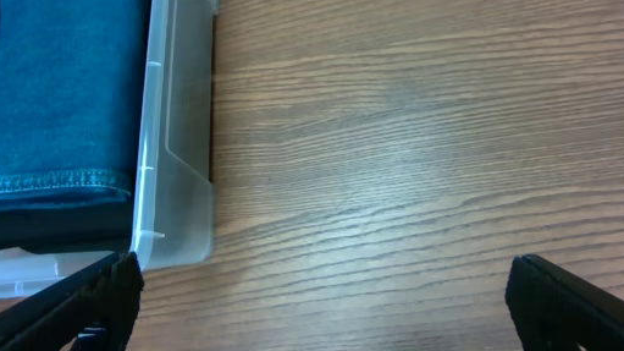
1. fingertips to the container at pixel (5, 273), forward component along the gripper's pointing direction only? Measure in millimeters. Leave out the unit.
160
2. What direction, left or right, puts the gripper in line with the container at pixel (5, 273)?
left
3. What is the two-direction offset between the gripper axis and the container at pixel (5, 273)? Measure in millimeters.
left 252, down 160
